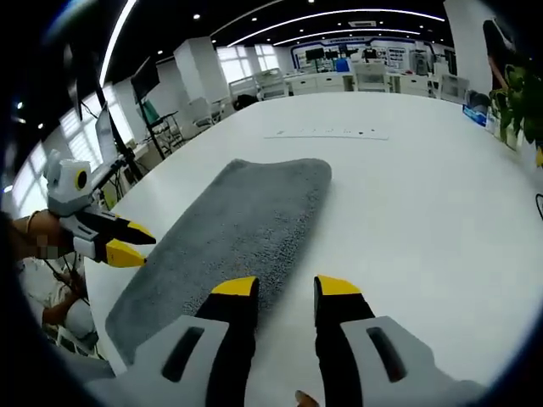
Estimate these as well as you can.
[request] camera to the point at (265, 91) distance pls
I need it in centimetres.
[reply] From the viewpoint of this photo, the point at (265, 91) is 251.5 centimetres away.
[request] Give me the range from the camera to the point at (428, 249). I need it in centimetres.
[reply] The distance from the camera to the point at (428, 249) is 12.9 centimetres.
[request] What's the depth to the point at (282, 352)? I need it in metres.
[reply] The estimated depth of the point at (282, 352) from the camera is 0.102 metres.
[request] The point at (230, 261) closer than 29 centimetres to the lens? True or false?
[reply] True
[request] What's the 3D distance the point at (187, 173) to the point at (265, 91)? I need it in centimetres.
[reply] The actual distance between the point at (187, 173) and the point at (265, 91) is close to 267.8 centimetres.
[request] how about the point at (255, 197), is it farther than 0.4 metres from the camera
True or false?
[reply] False
